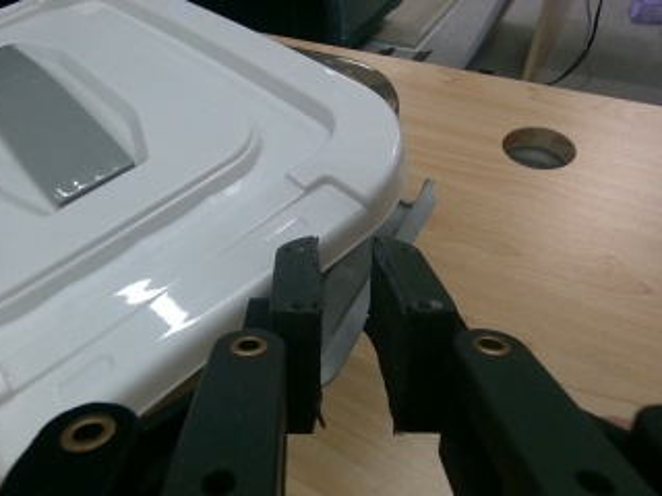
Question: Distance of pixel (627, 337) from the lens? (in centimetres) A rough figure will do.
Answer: 24

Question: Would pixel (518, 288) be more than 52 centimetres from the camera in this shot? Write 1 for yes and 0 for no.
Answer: 0

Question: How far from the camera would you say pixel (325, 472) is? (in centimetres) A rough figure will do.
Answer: 20

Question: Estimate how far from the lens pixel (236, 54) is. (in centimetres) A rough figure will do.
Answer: 17

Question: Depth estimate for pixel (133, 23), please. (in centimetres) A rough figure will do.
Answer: 21

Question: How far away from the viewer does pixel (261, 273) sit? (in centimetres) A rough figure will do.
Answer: 9

